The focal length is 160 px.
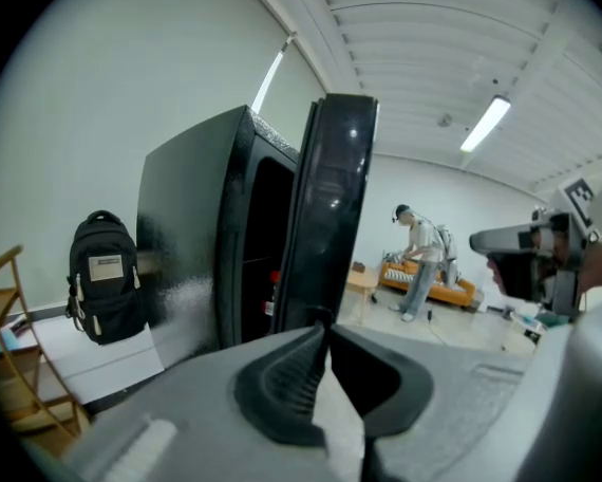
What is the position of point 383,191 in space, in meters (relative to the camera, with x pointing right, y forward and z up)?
(1.820, 3.188, 1.120)

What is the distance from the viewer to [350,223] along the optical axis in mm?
102

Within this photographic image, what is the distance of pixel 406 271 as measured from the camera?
2709 millimetres

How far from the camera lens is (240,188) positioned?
0.144 metres

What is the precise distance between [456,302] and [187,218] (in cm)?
358.0

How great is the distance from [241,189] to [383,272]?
3101mm

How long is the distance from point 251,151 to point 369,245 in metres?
3.556

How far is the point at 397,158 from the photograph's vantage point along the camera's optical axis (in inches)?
119.32

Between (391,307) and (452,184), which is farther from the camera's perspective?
(452,184)

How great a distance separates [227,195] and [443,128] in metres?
3.461

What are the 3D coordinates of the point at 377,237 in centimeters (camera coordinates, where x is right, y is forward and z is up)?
(167.9, 325.8, 9.2)

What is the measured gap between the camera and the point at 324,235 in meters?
0.106

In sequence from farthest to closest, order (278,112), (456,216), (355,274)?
(456,216) > (355,274) > (278,112)

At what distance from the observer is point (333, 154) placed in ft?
0.324

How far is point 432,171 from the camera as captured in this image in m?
2.687

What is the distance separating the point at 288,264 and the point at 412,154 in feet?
13.523

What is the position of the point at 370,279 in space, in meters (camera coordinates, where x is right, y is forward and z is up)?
(0.774, 1.654, -0.435)

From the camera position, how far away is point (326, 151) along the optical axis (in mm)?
99

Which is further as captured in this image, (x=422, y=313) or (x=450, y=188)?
(x=450, y=188)

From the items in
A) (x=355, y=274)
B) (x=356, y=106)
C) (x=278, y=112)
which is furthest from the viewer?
(x=355, y=274)

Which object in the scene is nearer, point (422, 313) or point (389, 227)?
point (422, 313)

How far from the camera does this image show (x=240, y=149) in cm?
13.2

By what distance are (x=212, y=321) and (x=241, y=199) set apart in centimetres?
12.8
